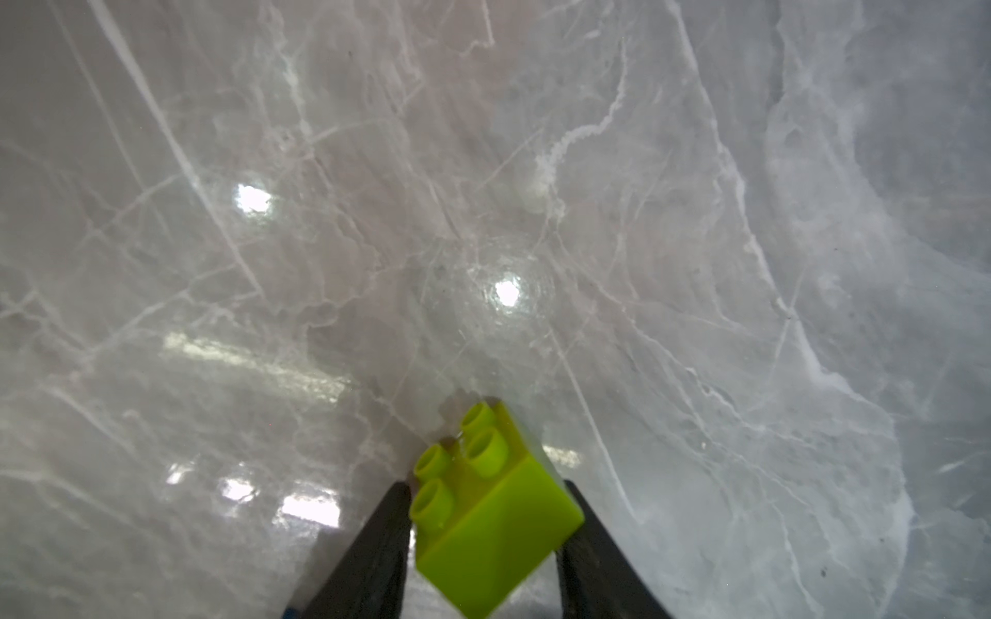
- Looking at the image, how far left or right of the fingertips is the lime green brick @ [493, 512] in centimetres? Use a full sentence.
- To line the gripper up with the lime green brick @ [493, 512], it needs to move 0.2 centimetres right.
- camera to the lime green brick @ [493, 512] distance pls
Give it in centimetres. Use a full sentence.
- The range from the camera to the lime green brick @ [493, 512] is 7.3 centimetres.
